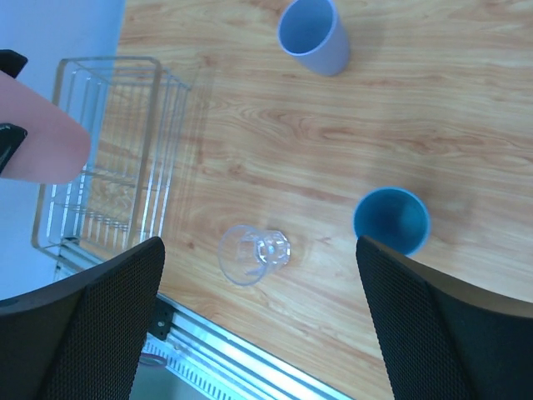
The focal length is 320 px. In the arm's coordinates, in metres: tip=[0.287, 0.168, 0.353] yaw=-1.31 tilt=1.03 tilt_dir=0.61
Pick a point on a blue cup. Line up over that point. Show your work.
Blue cup: pixel (311, 32)
Where the gripper would land: (382, 229)
Gap right in the image ≈ -0.081 m
Gap up in the image ≈ 0.279 m
Image right, in the arm's axes = (cos(yaw), sin(yaw)) = (cos(-1.31), sin(-1.31)) = (0.258, -0.966)
Image up, in the arm's axes = (-sin(yaw), cos(yaw)) = (0.966, 0.258)
Move = gap right × image right + gap up × image up = -0.081 × (0.258, -0.966) + 0.279 × (0.966, 0.258) = (0.249, 0.150) m
Target = tip + move = (0.287, 0.168) + (0.249, 0.150) = (0.536, 0.318) m
Distance to move = √(0.249² + 0.150²) = 0.291 m
Lined up to begin with (within 0.02 m)? 0.291 ≥ 0.02, so no
